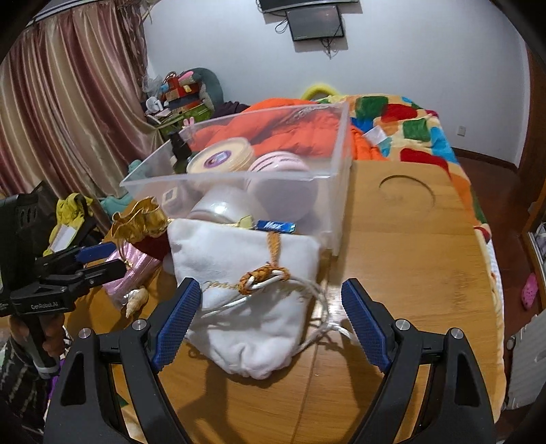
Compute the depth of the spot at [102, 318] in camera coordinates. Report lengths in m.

Approximately 0.169 m.

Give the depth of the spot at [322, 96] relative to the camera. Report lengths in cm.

Approximately 142.7 cm.

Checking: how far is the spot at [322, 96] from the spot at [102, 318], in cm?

Approximately 181.9 cm.

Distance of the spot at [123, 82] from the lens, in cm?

Approximately 121.7 cm.

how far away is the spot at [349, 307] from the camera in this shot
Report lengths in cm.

Approximately 9.5 cm.

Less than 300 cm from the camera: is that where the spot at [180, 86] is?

Yep.

